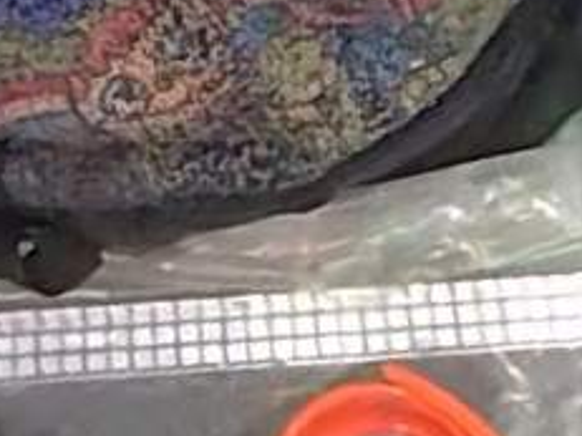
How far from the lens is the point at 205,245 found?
1.990ft

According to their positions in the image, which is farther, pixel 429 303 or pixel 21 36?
pixel 429 303

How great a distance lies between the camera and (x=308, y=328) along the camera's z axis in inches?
24.04

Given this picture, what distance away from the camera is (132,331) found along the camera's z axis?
609 millimetres

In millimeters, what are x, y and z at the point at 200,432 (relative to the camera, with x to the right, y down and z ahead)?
(-38, 89, 594)

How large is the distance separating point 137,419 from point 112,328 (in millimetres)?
41

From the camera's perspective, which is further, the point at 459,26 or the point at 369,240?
the point at 369,240

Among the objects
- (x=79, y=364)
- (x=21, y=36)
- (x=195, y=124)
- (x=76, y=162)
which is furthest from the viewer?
(x=79, y=364)

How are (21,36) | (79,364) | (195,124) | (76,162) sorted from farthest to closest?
(79,364) → (76,162) → (195,124) → (21,36)

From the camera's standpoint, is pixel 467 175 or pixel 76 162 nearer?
pixel 76 162

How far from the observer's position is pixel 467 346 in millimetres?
607

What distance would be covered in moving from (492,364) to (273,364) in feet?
0.30

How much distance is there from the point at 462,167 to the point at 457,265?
43 millimetres

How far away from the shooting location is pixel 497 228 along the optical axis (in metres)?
0.61

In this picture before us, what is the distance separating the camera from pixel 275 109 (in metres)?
0.37

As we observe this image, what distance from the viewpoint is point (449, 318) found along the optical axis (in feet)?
2.00

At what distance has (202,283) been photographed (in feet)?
2.00

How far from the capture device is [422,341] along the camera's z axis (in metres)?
0.61

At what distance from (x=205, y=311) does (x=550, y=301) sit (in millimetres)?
149

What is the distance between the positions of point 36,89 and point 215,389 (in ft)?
0.93

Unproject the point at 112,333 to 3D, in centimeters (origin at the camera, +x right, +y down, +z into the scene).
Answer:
(-7.7, 5.0, 60.8)

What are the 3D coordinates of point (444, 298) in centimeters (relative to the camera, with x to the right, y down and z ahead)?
(6.6, 3.5, 61.4)
